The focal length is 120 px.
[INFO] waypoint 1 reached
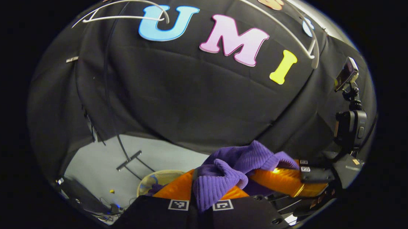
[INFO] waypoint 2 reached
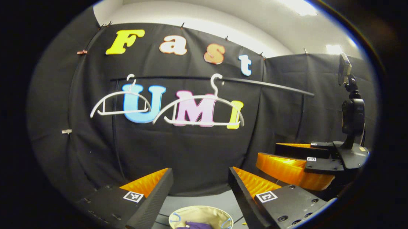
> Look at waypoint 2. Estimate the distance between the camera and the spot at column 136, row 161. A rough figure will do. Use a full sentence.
In camera coordinates, the spot at column 136, row 161 has a depth of 78 cm.
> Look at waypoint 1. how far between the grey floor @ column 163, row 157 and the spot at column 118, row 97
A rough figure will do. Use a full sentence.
distance from the grey floor @ column 163, row 157 to the spot at column 118, row 97 is roughly 67 cm
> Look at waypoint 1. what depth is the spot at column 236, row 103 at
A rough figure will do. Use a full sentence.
Measured from the camera, the spot at column 236, row 103 is 74 cm away.
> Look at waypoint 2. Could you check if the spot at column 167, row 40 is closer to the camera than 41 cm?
no
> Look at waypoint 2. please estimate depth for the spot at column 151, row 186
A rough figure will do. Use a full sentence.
The z-distance from the camera to the spot at column 151, row 186 is 9 cm.
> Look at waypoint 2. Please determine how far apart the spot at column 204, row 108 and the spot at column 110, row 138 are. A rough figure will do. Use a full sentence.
The actual distance between the spot at column 204, row 108 and the spot at column 110, row 138 is close to 83 cm.
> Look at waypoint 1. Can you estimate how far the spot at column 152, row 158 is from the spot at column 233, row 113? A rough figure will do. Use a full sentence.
The spot at column 233, row 113 and the spot at column 152, row 158 sit about 78 cm from each other.
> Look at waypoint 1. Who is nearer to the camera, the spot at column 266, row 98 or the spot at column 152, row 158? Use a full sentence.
Comparing the spot at column 266, row 98 and the spot at column 152, row 158, the smaller distance from the camera belongs to the spot at column 266, row 98.
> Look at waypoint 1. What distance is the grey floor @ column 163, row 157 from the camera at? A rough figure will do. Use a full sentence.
The distance from the camera to the grey floor @ column 163, row 157 is 91 cm.
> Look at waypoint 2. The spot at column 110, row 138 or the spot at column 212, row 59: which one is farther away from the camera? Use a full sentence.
Between the spot at column 110, row 138 and the spot at column 212, row 59, the more distant from the lens is the spot at column 212, row 59.
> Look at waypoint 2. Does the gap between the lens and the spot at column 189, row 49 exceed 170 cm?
no
